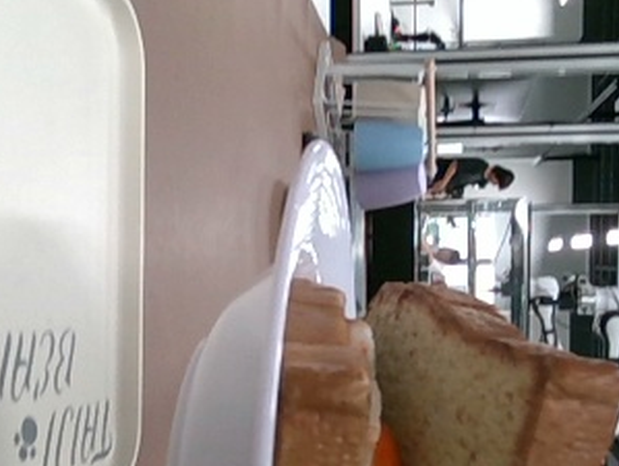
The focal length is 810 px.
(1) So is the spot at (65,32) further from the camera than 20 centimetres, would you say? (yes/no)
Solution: yes
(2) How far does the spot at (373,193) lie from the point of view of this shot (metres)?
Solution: about 1.301 metres
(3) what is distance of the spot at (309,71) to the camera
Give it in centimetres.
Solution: about 119.0 centimetres
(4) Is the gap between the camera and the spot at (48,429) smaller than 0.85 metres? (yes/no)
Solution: yes
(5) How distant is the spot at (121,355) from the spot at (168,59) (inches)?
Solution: about 8.4 inches
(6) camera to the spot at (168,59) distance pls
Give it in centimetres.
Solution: about 55.5 centimetres
